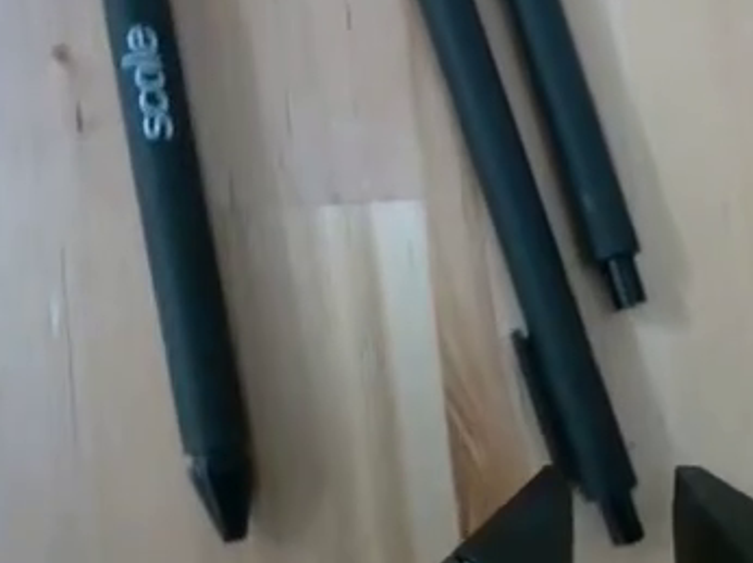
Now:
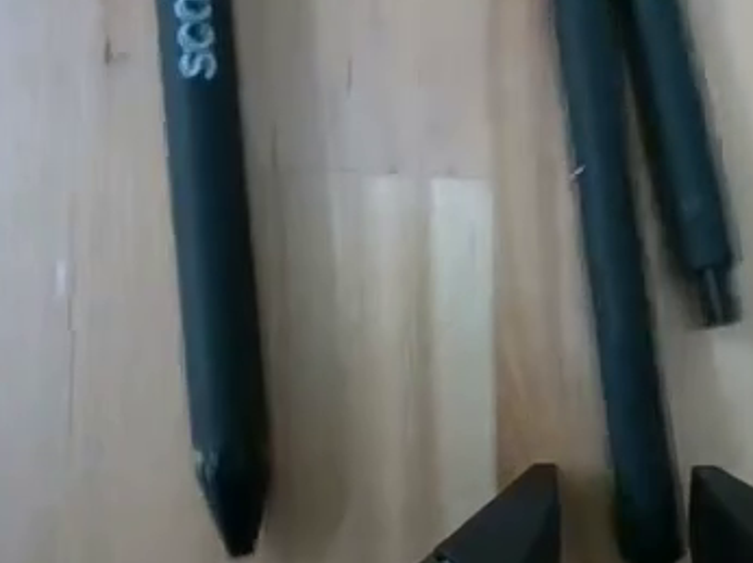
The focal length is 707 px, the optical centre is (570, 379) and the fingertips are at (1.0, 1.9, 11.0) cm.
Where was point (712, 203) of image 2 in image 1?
[613, 201]
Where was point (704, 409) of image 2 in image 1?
[628, 384]
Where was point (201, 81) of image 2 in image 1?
[162, 141]
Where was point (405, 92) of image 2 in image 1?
[340, 130]
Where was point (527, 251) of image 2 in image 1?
[458, 258]
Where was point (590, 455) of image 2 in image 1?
[531, 431]
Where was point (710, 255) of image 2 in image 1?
[612, 247]
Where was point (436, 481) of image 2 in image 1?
[399, 465]
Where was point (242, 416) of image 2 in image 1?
[226, 420]
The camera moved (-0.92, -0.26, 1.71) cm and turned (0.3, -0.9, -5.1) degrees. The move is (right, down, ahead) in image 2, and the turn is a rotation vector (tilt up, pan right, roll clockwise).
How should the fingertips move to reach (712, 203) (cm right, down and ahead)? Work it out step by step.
Same point in image 1: (613, 201)
Lens distortion: small
With the camera's turn undone = (613, 201) rotated by (-0.3, 0.9, 5.1) degrees = (640, 210)
Disparity in x = 640 - 712 = -72 px
Pixels from centre = 640 - 570 = 70 px
Depth = (focal length * move right - pixels from centre * move ahead) / disparity = (707 * (-0.92) - 70 * 1.71) / (-72) = (-650.44 - 119.7) / (-72) = -770.14 / (-72) = 10.7 cm
Right of the camera = (x - centre x) * depth / focal length = (712 - 570) * 10.7 / 707 = 2.1 cm
Down from the camera = (y - centre y) * depth / focal length = (203 - 379) * 10.7 / 707 = -2.7 cm
From the fingertips = (right, down, depth) - fingertips = (2.1, -2.7, 10.7) - (1.0, 1.9, 11.0) = (1.1, -4.6, -0.3) cm
Between the fingers? no
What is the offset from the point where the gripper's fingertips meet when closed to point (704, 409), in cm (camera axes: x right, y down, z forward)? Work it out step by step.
Same point in image 1: (628, 384)
Lens distortion: small
With the camera's turn undone = (628, 384) rotated by (-0.3, 0.9, 5.1) degrees = (638, 393)
Disparity in x = 638 - 704 = -66 px
Pixels from centre = 638 - 570 = 68 px
Depth = (focal length * move right - pixels from centre * move ahead) / disparity = (707 * (-0.92) - 68 * 1.71) / (-66) = (-650.44 - 116.28) / (-66) = -766.72 / (-66) = 11.6 cm
Right of the camera = (x - centre x) * depth / focal length = (704 - 570) * 11.6 / 707 = 2.2 cm
Down from the camera = (y - centre y) * depth / focal length = (409 - 379) * 11.6 / 707 = 0.5 cm
From the fingertips = (right, down, depth) - fingertips = (2.2, 0.5, 11.6) - (1.0, 1.9, 11.0) = (1.2, -1.4, 0.6) cm
Between the fingers? maybe
